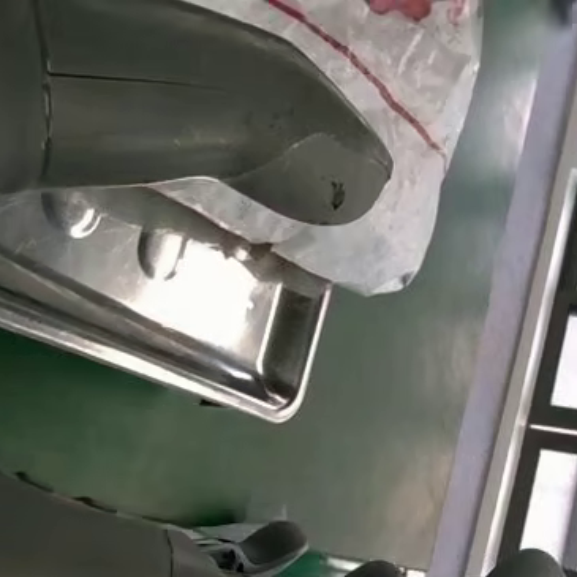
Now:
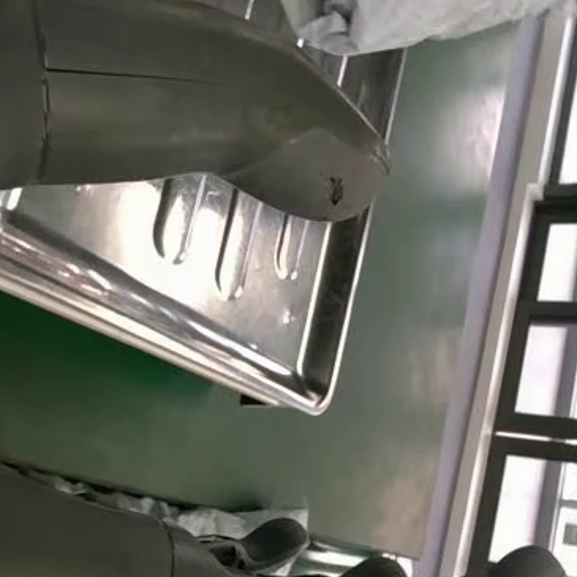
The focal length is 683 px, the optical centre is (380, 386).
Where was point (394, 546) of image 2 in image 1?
[399, 549]
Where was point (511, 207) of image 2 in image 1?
[553, 193]
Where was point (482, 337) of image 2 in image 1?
[519, 327]
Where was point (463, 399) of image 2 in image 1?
[494, 392]
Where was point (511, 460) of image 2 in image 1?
[545, 454]
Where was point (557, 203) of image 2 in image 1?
out of view
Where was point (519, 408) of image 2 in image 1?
[555, 401]
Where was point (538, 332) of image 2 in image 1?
out of view
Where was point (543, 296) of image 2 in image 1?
out of view
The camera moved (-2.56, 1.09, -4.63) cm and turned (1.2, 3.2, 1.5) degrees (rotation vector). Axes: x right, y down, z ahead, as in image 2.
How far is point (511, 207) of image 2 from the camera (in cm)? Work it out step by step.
In image 1: (553, 193)
Lens distortion: small
With the camera's turn undone = (553, 193) rotated by (-1.2, -3.2, -1.5) degrees = (507, 207)
Parallax in x = 507 - 511 = -4 px, too small to triangulate
Depth: about 314.5 cm
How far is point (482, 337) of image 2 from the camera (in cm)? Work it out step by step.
In image 1: (519, 327)
Lens distortion: small
With the camera's turn undone = (519, 327) rotated by (-1.2, -3.2, -1.5) degrees = (478, 339)
Parallax in x = 478 - 482 = -4 px, too small to triangulate
Depth: about 301.4 cm
